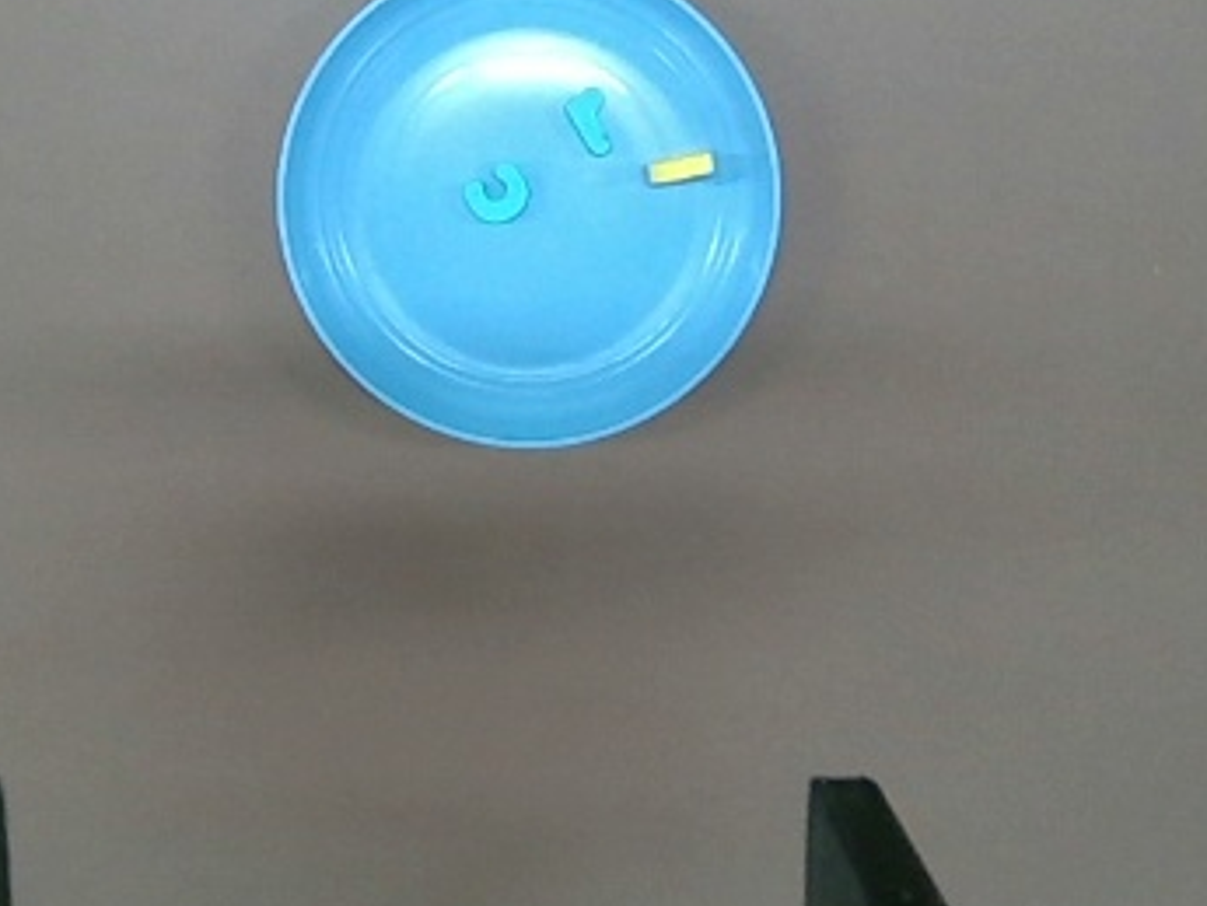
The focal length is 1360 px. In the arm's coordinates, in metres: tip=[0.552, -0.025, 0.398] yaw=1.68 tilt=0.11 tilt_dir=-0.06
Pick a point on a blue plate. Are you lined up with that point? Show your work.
Blue plate: pixel (491, 260)
Spot straight below the gripper: (490, 254)
Error right in the picture ≈ 0.001 m
Error up in the picture ≈ -0.003 m
Picture right, in the arm's axes = (cos(yaw), sin(yaw)) = (cos(1.68), sin(1.68)) = (-0.109, 0.994)
Picture up, in the arm's axes = (-sin(yaw), cos(yaw)) = (-0.994, -0.109)
Move = error right · picture right + error up · picture up = 0.001 · (-0.109, 0.994) + (-0.003) · (-0.994, -0.109) = (0.003, 0.001) m
Goal = tip + move = (0.552, -0.025) + (0.003, 0.001) = (0.555, -0.024) m
Distance to move = √(0.003² + 0.001²) = 0.003 m
Lined up (within 0.02 m)? 0.003 < 0.02, so yes
